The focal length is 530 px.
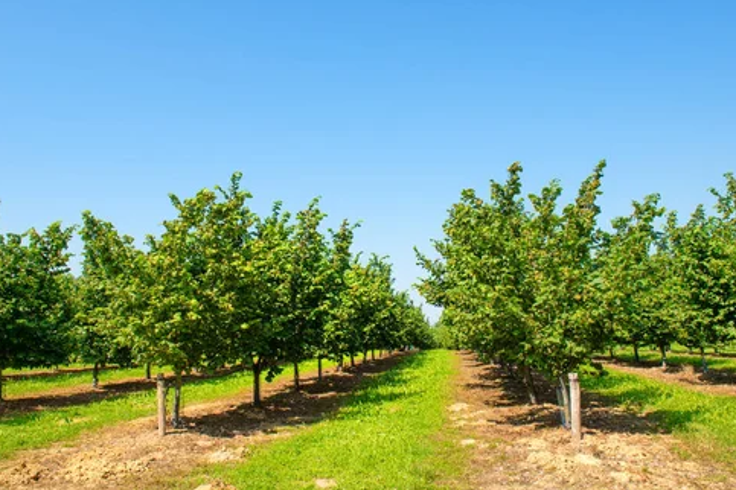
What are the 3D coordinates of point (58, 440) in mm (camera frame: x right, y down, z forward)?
(-11005, 6965, 18690)

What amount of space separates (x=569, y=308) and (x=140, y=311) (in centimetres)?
1447

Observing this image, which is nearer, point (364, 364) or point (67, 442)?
point (67, 442)

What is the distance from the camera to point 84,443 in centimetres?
1818

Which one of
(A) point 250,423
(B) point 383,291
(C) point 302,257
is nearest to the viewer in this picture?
(A) point 250,423

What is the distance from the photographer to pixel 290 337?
25767 millimetres

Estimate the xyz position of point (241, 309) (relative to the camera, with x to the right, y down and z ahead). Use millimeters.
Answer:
(-4814, 2460, 20129)

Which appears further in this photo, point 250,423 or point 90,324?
point 90,324

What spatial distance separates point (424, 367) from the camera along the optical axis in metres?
46.4

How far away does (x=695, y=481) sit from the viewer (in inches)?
489

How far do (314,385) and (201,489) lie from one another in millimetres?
22180

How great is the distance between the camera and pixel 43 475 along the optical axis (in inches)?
547

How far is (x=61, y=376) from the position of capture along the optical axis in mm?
41452

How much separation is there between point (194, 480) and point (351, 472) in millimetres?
3967

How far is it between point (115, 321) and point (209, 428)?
5497 mm

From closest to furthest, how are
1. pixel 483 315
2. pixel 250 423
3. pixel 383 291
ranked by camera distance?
pixel 483 315
pixel 250 423
pixel 383 291

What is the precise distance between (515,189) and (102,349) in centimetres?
2841

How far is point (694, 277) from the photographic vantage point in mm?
31792

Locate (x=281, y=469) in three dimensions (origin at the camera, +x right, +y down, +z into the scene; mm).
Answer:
(-2321, 5968, 14271)

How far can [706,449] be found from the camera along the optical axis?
50.2 ft

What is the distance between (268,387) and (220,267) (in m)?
16.9

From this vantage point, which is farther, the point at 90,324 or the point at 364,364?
the point at 364,364

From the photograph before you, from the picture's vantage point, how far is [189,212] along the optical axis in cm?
1983
